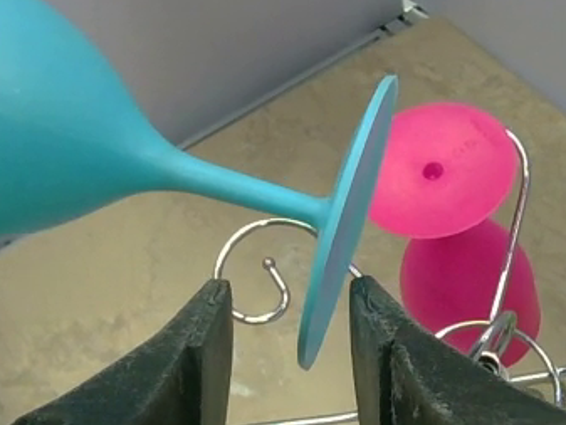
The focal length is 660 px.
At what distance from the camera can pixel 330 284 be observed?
0.484 feet

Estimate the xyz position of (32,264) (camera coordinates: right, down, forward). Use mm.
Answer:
(-299, 62, 792)

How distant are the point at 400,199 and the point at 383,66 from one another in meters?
0.58

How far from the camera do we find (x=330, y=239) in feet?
0.46

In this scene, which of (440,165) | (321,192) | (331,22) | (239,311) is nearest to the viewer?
(440,165)

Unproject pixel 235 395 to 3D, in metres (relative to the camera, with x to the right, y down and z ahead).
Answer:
(-0.045, 0.175, 0.630)

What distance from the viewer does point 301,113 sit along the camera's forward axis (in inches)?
32.66

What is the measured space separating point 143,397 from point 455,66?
792mm

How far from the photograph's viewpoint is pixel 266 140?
817mm

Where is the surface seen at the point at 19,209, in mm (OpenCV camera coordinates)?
(-67, -1, 168)

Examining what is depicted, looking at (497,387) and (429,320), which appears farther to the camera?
(429,320)

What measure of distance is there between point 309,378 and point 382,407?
21.48 inches

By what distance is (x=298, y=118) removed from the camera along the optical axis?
0.82 m

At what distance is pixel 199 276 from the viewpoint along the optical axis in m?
0.72

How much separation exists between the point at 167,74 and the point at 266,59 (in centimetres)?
14.0

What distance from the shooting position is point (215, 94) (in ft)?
2.88

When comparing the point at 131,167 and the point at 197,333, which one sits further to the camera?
the point at 131,167

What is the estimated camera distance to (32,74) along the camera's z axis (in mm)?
159

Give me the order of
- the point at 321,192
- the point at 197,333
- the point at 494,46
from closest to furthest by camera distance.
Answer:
1. the point at 197,333
2. the point at 321,192
3. the point at 494,46

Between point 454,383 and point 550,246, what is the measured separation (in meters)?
0.60

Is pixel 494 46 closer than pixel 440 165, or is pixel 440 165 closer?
pixel 440 165

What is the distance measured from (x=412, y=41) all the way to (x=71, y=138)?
0.76 meters

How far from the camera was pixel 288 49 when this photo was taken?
0.89 meters
